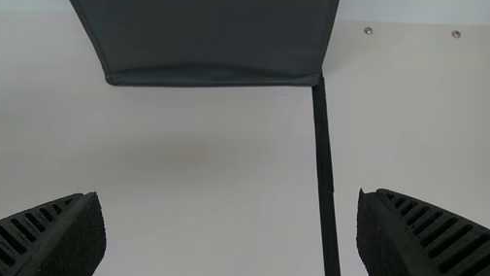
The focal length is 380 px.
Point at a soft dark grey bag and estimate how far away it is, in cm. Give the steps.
Pixel: (174, 15)
Opposite edges: (79, 15), (334, 15)
Size in the image = 334 − 79 = 255 px
Actual size ≈ 28.9 cm
Distance = focal length × actual size ÷ size in the image = 380 × 28.9 ÷ 255 = 43.1 cm
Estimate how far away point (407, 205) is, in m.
0.101
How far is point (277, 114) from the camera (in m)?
0.518
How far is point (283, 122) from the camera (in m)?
0.512
